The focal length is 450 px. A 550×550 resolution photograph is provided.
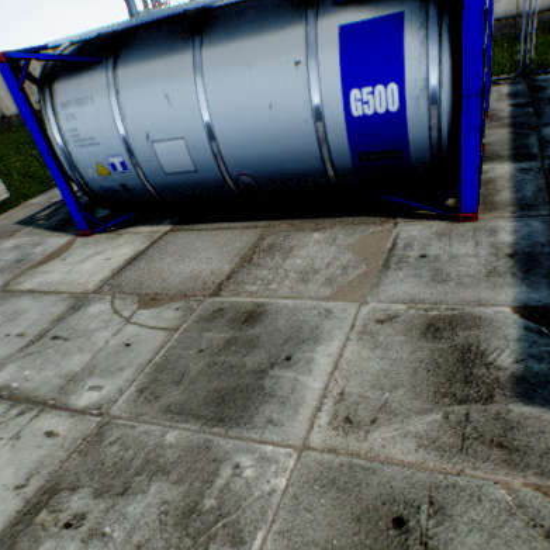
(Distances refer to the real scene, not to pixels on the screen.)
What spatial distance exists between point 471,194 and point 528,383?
3020 millimetres

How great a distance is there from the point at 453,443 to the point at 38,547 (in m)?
2.99

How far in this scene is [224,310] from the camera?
5276mm

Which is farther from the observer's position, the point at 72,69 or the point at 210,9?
the point at 72,69

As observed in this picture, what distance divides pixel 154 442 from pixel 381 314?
2.47 metres

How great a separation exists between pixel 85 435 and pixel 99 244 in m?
4.94

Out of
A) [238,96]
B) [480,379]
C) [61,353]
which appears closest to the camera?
[480,379]

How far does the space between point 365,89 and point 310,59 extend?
77 cm

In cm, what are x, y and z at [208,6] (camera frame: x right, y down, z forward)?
(-89, -364, 669)

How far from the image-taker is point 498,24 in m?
18.6

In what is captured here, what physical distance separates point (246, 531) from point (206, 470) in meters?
0.64

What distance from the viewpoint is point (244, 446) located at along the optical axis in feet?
11.1

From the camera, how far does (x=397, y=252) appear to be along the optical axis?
557 centimetres

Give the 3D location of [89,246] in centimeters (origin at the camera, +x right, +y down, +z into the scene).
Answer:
(-328, -45, 821)

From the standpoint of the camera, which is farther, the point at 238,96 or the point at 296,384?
the point at 238,96

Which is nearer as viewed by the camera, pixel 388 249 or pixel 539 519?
pixel 539 519

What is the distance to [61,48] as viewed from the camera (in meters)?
7.95

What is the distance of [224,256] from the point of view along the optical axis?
6585 mm

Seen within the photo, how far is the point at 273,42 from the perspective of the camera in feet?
19.4

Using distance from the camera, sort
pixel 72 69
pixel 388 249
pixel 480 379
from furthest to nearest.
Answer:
pixel 72 69, pixel 388 249, pixel 480 379

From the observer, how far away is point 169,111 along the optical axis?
6.77 m

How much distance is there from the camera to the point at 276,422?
3539mm

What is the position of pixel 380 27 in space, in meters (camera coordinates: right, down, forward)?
(1.20, -2.74, 5.36)
